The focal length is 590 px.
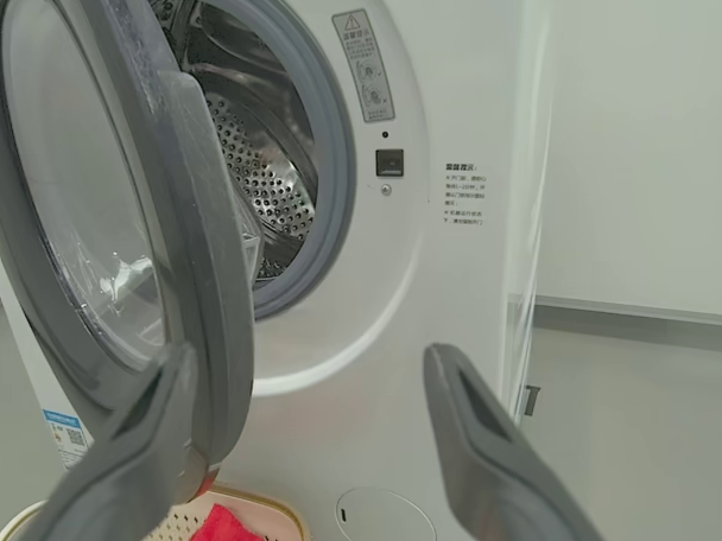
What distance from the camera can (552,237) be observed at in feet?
3.553

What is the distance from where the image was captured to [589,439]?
86.2cm

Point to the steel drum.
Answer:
[264,177]

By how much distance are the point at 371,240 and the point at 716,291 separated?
780 millimetres

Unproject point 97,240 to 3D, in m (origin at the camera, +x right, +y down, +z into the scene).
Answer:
(-0.277, -0.033, 0.593)

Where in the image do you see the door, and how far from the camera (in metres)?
(192, 239), 0.267 metres

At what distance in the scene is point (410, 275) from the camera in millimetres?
487

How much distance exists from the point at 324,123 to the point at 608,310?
0.806m

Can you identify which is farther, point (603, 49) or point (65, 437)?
point (603, 49)

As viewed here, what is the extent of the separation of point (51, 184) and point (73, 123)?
69 millimetres

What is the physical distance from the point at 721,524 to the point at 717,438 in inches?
7.09

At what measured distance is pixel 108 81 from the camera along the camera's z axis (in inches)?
10.29

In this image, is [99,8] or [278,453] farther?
[278,453]

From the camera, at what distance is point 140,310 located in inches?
22.84

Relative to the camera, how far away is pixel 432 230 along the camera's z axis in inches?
18.25

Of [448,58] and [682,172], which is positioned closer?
[448,58]

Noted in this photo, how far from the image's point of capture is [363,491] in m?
0.585

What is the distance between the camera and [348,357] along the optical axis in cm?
53.2

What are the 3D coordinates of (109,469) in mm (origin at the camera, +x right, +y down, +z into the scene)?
(-35, 27, 74)
